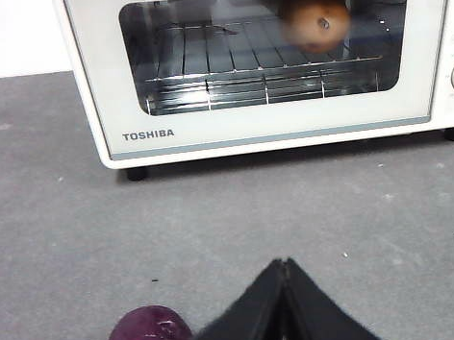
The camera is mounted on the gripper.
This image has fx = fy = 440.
Tell me how much farther the gripper must advance to line up with the purple vegetable. No need to be exact. Answer: Roughly 7 centimetres.
Looking through the wrist camera, do I go up or down to face the purple vegetable head-on? Answer: Shift down, then it points at the purple vegetable.
For alignment with the purple vegetable, would you move the gripper left or right? Answer: That's left.
